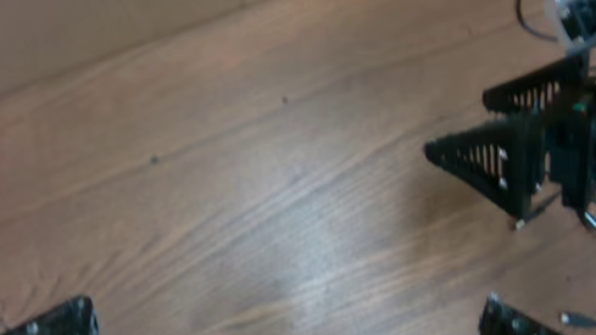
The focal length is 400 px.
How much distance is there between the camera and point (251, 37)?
1.681 ft

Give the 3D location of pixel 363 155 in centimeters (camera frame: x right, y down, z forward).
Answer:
(7.9, -1.4, 47.7)

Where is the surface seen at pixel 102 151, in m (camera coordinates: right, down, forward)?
(-0.233, -0.019, 0.469)

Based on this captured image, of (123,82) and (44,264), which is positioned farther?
(123,82)

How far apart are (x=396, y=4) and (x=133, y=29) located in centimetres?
34.5

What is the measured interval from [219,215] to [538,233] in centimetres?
37.1

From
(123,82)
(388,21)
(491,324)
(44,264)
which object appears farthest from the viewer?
(388,21)

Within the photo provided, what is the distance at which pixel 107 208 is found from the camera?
452mm

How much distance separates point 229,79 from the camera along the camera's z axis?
0.496 meters

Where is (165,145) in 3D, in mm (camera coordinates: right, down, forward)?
(-159, -26, 473)

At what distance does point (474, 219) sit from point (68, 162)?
1.584ft

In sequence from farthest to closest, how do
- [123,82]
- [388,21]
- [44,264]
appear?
[388,21]
[123,82]
[44,264]

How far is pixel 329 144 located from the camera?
479mm

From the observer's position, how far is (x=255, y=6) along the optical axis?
0.524m

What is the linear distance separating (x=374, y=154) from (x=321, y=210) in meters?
0.094

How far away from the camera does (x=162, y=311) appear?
1.398 ft

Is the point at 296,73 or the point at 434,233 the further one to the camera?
the point at 296,73

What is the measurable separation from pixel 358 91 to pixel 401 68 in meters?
0.064

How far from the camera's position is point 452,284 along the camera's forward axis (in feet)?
1.453

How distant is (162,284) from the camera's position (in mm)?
433

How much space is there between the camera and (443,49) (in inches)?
20.30

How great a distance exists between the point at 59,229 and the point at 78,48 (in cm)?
23.1

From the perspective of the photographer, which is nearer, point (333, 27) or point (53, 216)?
point (53, 216)
